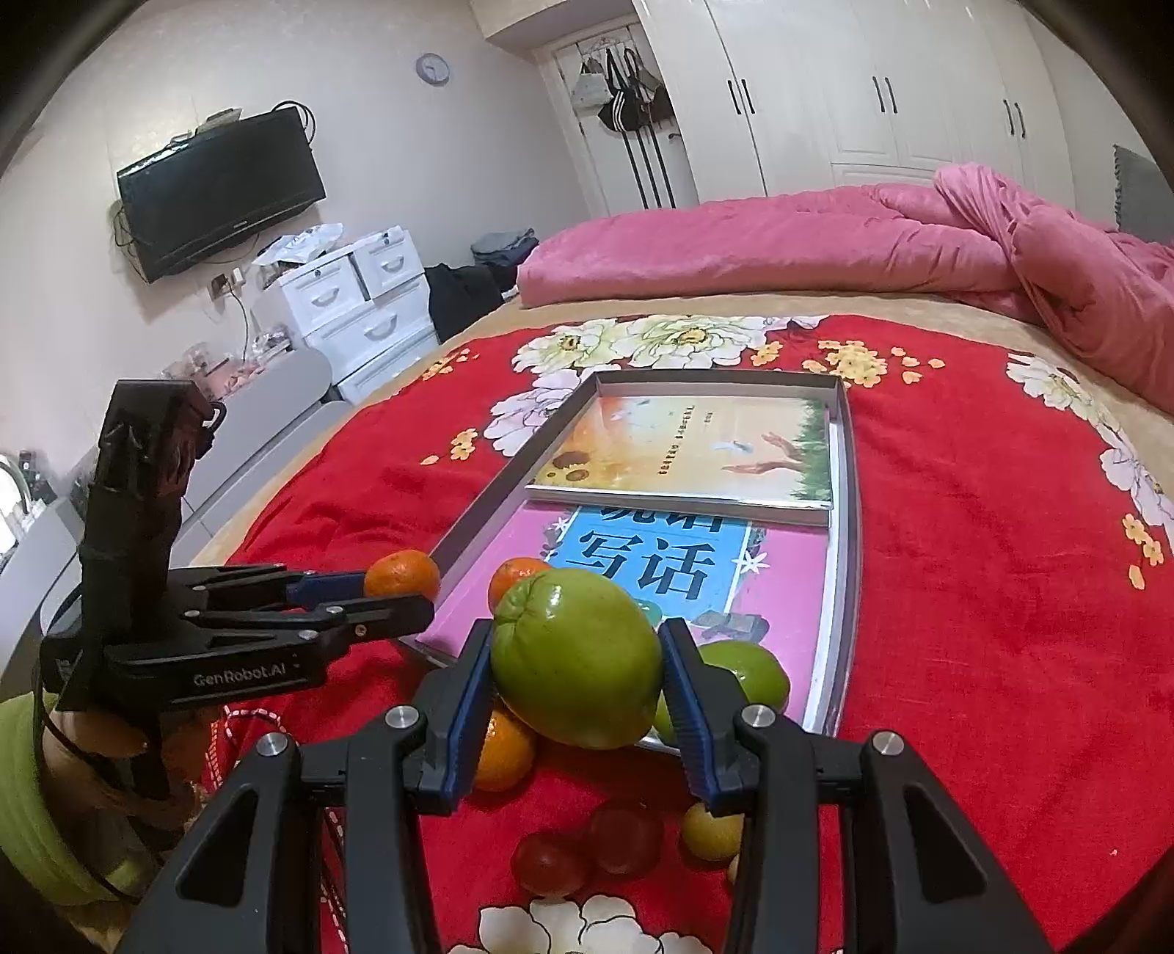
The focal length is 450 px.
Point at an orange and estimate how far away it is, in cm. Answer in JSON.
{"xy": [409, 571], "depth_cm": 19.5}
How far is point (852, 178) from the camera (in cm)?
154.5
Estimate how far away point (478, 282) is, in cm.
157.3
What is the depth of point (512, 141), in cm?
211.1
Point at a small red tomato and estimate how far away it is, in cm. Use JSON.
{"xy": [625, 833], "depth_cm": 13.4}
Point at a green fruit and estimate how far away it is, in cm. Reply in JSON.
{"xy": [577, 650], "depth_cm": 9.0}
